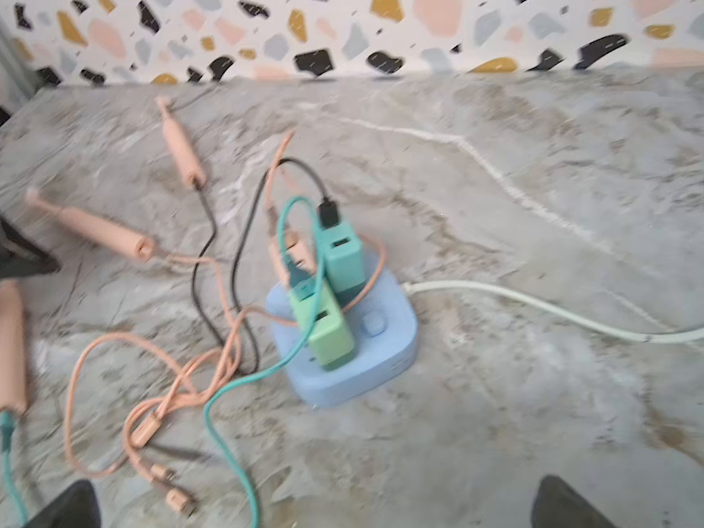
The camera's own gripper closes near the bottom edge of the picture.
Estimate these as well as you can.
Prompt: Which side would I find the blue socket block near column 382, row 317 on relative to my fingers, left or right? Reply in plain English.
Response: The lateral correction needed for the blue socket block near column 382, row 317 is to the right.

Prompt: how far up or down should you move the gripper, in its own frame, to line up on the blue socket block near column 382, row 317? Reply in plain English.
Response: The gripper's vertical error to the blue socket block near column 382, row 317, expressed in its own frame, is 0.087 meters down.

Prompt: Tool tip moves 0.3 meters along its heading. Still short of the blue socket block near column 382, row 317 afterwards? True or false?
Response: false

